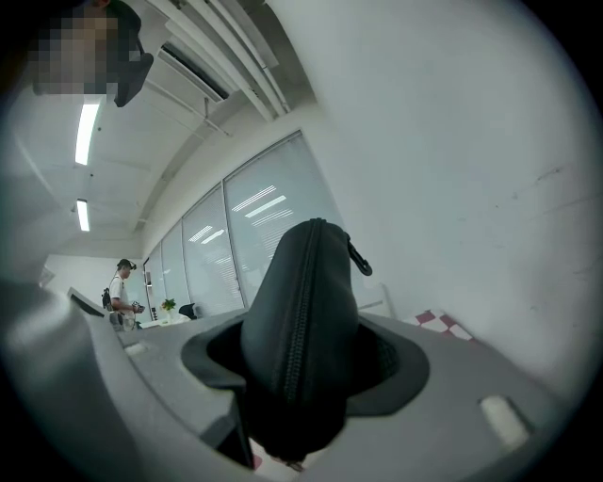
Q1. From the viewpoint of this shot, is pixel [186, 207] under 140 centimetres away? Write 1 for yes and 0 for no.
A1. 0

